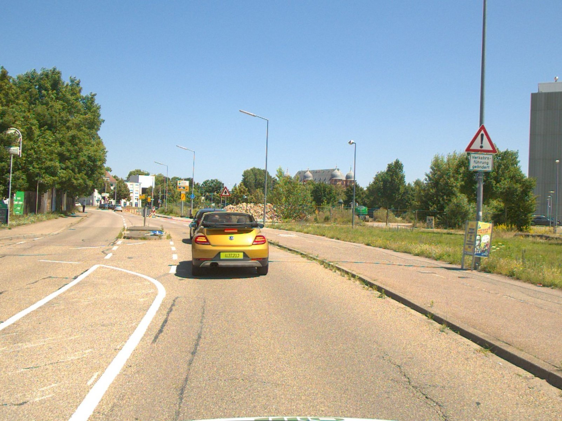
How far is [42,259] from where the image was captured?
641 inches

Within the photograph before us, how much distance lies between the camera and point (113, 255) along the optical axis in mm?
17593

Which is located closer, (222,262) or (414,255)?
(222,262)

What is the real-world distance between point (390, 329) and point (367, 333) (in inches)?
17.3

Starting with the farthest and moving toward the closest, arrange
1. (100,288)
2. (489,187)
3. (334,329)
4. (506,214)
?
(506,214), (489,187), (100,288), (334,329)

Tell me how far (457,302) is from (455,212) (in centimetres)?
5849

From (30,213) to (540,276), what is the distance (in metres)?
36.5

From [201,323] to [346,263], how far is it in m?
8.77

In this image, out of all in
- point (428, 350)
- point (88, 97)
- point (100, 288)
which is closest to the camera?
point (428, 350)

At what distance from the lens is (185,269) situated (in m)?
14.5

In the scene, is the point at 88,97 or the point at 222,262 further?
the point at 88,97

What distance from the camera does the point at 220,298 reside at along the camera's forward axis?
33.2ft

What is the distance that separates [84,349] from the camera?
245 inches

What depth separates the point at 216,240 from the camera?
1226 centimetres

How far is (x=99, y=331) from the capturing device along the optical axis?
714 cm

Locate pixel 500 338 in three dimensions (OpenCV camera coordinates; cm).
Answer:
(257, 143, 672)

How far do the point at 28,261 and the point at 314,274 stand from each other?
26.3 feet

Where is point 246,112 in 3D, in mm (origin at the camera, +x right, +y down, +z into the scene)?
(-2827, -7537, 45603)

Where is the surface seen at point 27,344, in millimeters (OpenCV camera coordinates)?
(-2844, 1434, 6305)

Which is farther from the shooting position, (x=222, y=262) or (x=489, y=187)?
(x=489, y=187)

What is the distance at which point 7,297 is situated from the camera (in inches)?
375

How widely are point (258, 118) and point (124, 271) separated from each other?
33425 mm

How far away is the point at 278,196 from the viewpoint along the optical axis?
227 feet
